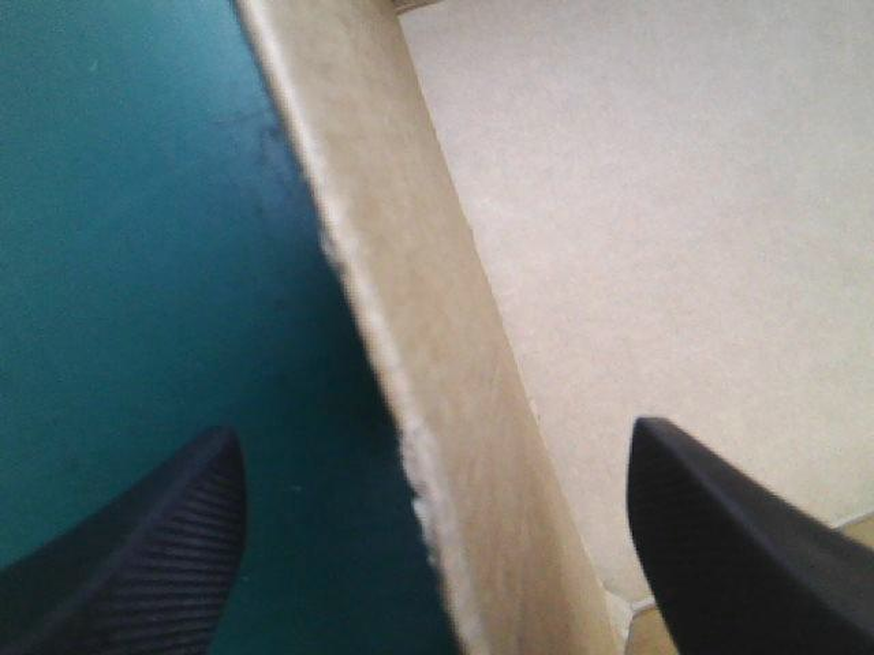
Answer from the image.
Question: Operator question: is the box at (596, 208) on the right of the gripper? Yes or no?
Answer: yes

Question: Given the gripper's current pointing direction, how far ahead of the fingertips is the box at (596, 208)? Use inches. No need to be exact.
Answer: about 3 inches

